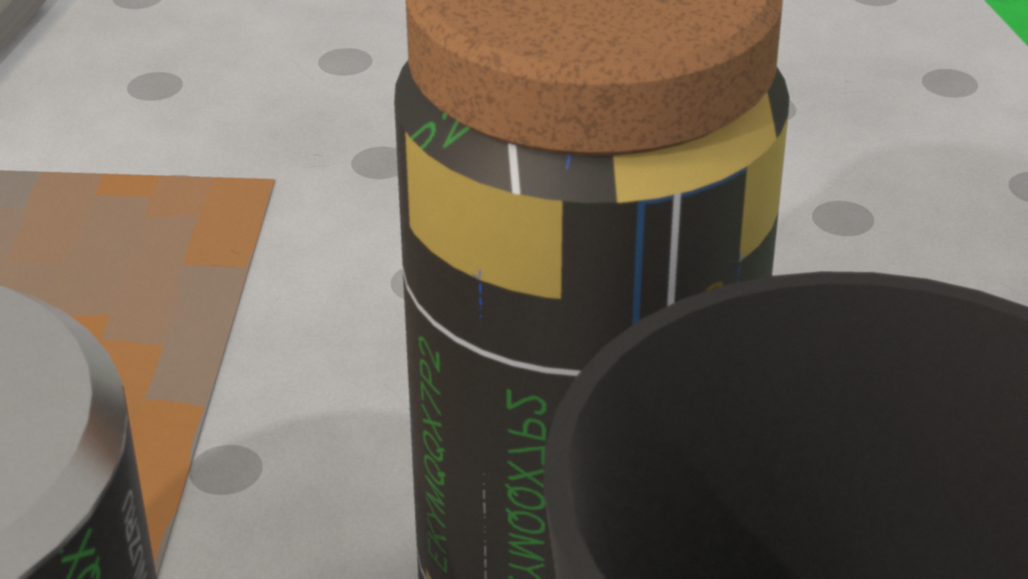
Query: The surface at (252, 403): less than 20 cm from camera? (yes/no)
Result: No
Query: Range to the surface at (884, 492)?
Result: I'd say 27.3 cm.
Query: Is the surface at (782, 65) nearer than 22 cm to the camera or not? (yes/no)
Result: No
